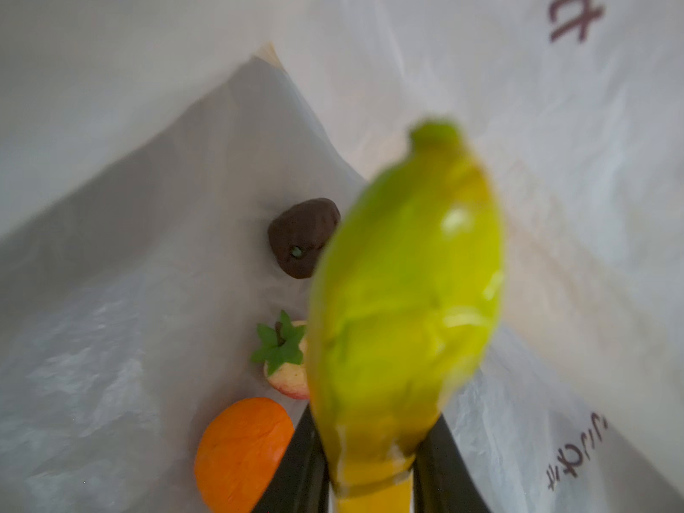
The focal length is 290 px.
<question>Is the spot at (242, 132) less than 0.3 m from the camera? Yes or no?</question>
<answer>yes</answer>
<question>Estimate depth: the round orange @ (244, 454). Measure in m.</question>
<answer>0.175 m</answer>
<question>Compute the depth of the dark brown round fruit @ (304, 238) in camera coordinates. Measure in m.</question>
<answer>0.206 m</answer>
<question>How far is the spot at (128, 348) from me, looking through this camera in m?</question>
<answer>0.177 m</answer>
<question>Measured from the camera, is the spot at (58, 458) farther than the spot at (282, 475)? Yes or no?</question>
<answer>yes</answer>
